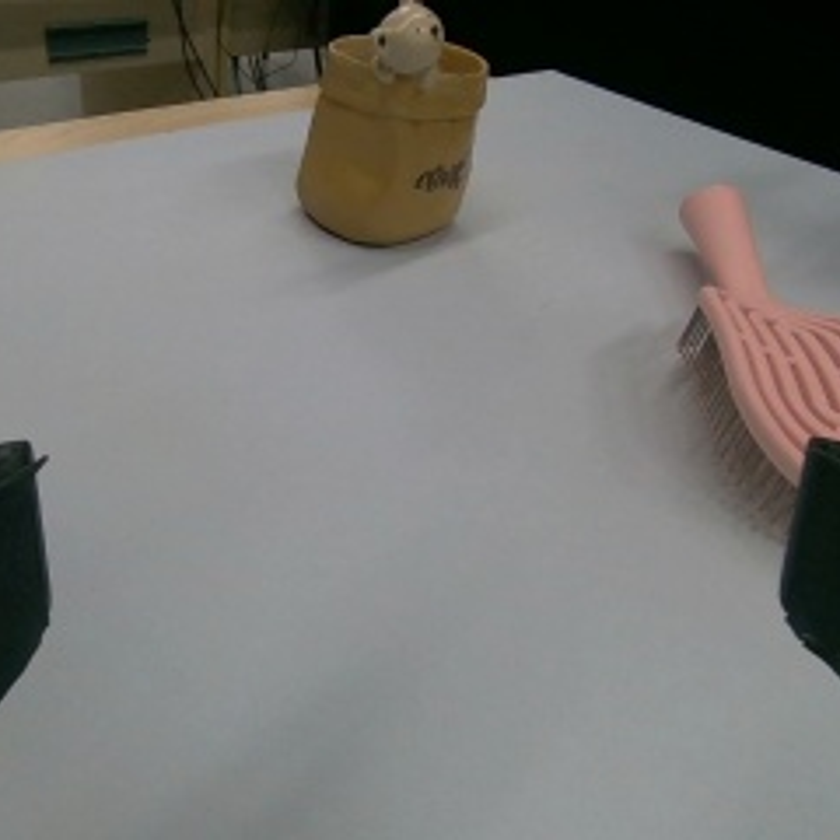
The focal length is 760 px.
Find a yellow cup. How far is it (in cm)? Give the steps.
Position in the image: (390, 131)
Opposite edges: (371, 244), (402, 79)
Size in pixels = √((402 - 371)² + (244 - 79)²) = 168 px
Physical size ≈ 7.2 cm
Depth = focal length · physical size / size in pixels = 760 · 7.2 / 168 = 32.6 cm
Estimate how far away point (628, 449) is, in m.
0.263
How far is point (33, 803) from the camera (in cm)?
14.9
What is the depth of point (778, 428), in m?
0.227
